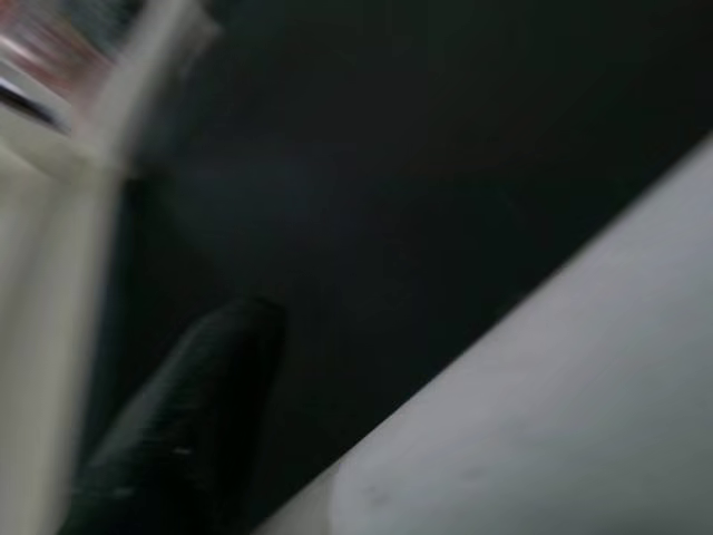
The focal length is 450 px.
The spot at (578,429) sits 4.0 in from the camera.
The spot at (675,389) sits 3.8 in from the camera.
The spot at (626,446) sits 3.8 in from the camera.
